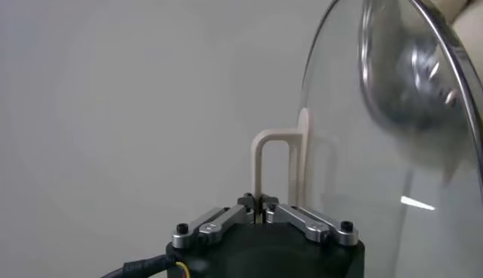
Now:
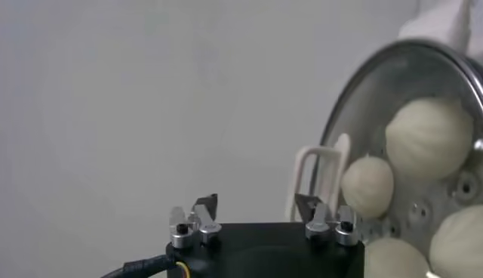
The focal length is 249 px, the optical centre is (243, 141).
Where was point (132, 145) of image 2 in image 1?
[160, 59]
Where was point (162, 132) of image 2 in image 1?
[189, 41]
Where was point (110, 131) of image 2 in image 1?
[136, 48]
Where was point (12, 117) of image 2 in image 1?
[41, 47]
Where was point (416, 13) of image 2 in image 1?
out of view
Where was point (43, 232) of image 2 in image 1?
[87, 159]
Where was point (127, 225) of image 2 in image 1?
[164, 144]
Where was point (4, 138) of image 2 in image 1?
[38, 70]
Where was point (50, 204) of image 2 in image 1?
[89, 131]
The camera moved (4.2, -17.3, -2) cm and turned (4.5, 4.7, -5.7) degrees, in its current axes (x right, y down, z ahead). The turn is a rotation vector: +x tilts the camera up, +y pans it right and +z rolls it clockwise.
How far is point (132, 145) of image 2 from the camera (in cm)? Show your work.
Same point in image 1: (160, 59)
Lens distortion: small
Without the rotation = (160, 59) rotated by (-4.5, -4.7, 5.7) degrees = (147, 69)
Shift in y = 69 - 145 = -76 px
Pixels from centre = 69 - 141 = -72 px
Depth = (focal length * move down - pixels from centre * move ahead) / shift = (249 * (-17.3) - (-72) * (-2)) / (-76) = (-4307.7 - 144) / (-76) = -4451.7 / (-76) = 58.6 cm
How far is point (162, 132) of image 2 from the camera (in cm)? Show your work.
Same point in image 1: (189, 41)
Lens distortion: small
Without the rotation = (189, 41) rotated by (-4.5, -4.7, 5.7) degrees = (178, 56)
Shift in y = 56 - 132 = -76 px
Pixels from centre = 56 - 141 = -85 px
Depth = (focal length * move down - pixels from centre * move ahead) / shift = (249 * (-17.3) - (-85) * (-2)) / (-76) = (-4307.7 - 170) / (-76) = -4477.7 / (-76) = 58.9 cm
